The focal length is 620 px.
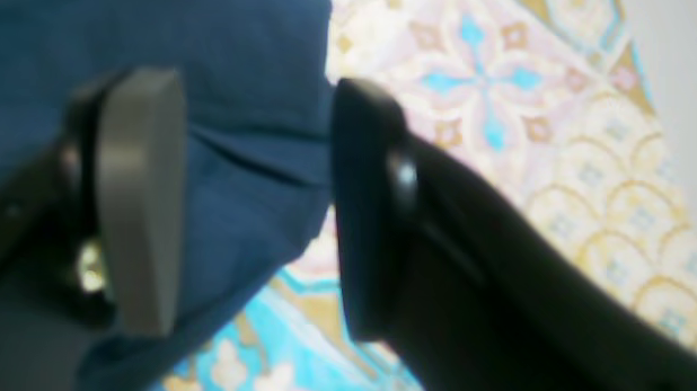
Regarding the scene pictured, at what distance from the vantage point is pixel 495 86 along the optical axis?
0.926 feet

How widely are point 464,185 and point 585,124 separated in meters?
0.22

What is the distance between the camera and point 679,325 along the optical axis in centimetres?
27.9

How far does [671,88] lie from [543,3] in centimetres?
7.2

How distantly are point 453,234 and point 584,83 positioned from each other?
9.52 inches

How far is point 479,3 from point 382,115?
22.0cm

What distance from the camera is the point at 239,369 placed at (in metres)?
0.21

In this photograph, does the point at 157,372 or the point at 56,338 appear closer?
the point at 56,338

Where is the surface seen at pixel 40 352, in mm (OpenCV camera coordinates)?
(-41, 21, 78)

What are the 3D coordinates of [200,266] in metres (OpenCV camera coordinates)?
(-0.051, 0.024, 0.208)

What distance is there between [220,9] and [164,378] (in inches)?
4.97

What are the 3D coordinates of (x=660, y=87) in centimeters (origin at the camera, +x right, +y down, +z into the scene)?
(14.3, -5.2, 31.3)

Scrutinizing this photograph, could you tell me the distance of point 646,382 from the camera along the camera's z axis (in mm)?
60

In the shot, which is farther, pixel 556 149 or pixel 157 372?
pixel 556 149

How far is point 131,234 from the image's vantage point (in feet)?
0.28

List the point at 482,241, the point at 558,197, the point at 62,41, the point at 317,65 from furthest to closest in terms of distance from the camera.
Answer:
the point at 558,197 → the point at 317,65 → the point at 62,41 → the point at 482,241

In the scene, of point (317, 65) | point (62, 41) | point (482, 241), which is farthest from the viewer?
point (317, 65)

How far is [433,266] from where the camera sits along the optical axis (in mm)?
86

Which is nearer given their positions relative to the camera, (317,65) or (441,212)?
(441,212)

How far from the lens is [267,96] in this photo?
0.21 meters

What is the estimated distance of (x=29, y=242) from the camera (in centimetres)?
7.2

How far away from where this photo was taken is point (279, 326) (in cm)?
22.3

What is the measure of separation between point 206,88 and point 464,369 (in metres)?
0.15
